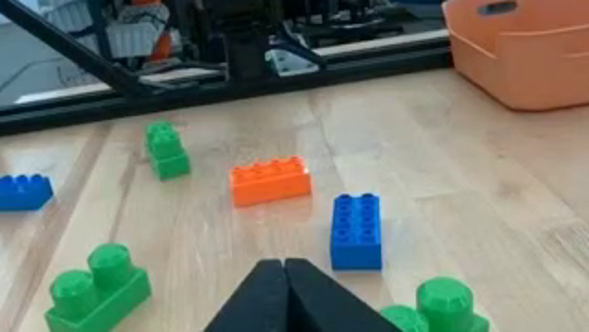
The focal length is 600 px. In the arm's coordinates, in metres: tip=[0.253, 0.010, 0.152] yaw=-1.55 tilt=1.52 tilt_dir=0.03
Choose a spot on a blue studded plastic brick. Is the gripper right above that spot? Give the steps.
Blue studded plastic brick: at (356, 231)
Spot straight below the gripper: below the image
Gap right in the image ≈ 0.054 m
Gap up in the image ≈ 0.248 m
Image right, in the arm's axes = (cos(yaw), sin(yaw)) = (cos(-1.55), sin(-1.55)) = (0.021, -1.000)
Image up, in the arm's axes = (-sin(yaw), cos(yaw)) = (1.000, 0.021)
Move = gap right * image right + gap up * image up = 0.054 * (0.021, -1.000) + 0.248 * (1.000, 0.021) = (0.249, -0.049) m
Goal = tip + move = (0.253, 0.010) + (0.249, -0.049) = (0.502, -0.039) m
Distance to move = sqrt(0.249^2 + (-0.049)^2) = 0.254 m
Lined up (within 0.02 m)? 0.254 >= 0.02, so no
